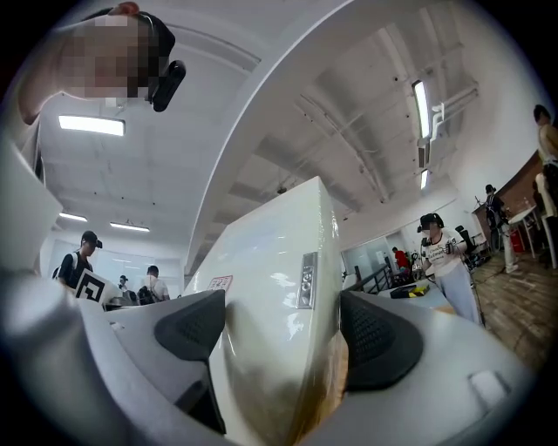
estimated depth of point 365,272 - 18.8 feet.
point 165,154 z-depth - 6.3 feet.
direct distance point 391,151–point 343,145 - 4.4 feet.
spatial distance point 384,240 to point 186,154 - 25.5 feet.
straight-line distance point 192,145 to point 165,154 - 2.1 feet.
point 192,145 depth - 6.4 feet.
